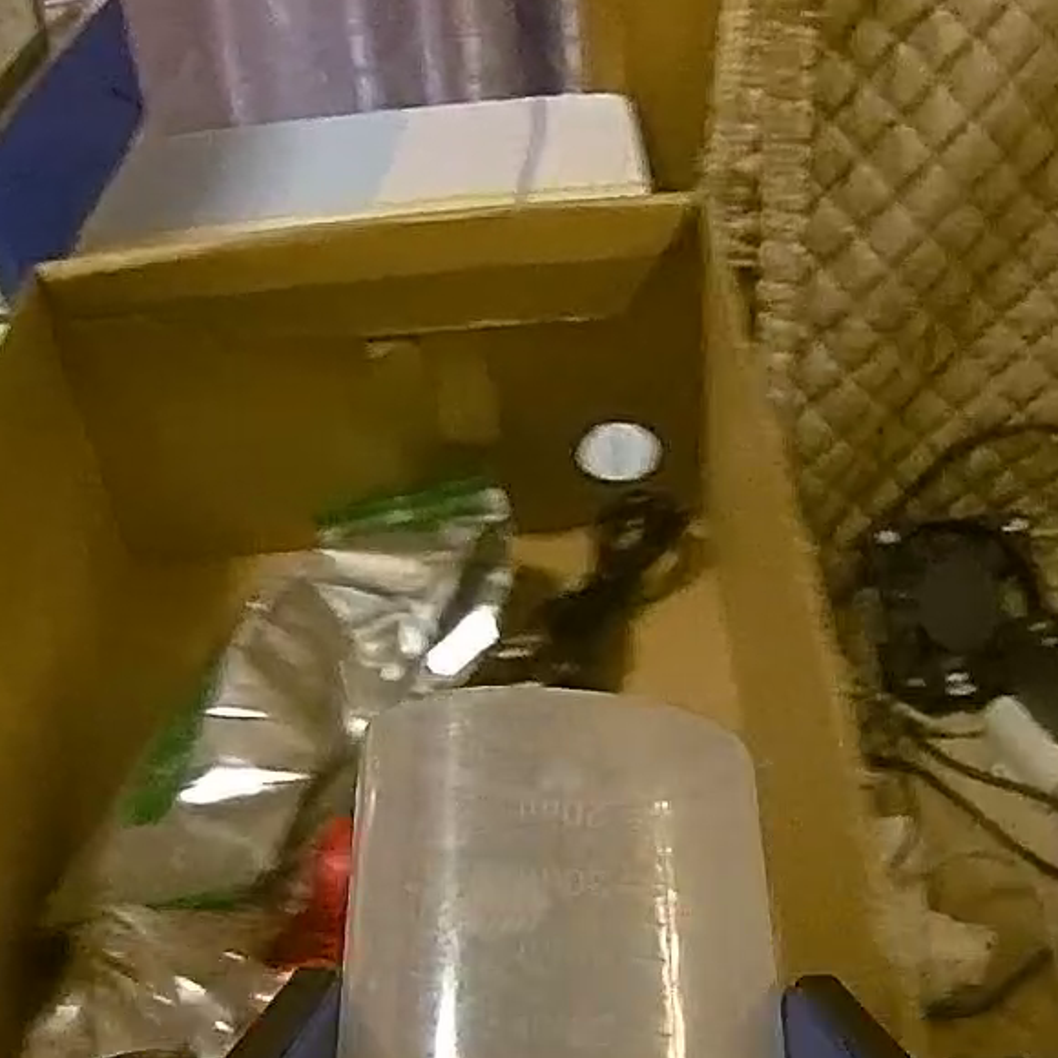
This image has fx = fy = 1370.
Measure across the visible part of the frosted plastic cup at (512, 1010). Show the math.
Actual span ~ 4.3 cm
Edge pixels: (342, 1010), (777, 1010)
Span in the image = 777 - 342 = 435 px
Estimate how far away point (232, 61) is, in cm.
149.0
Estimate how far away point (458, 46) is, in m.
1.441
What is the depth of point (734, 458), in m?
0.373
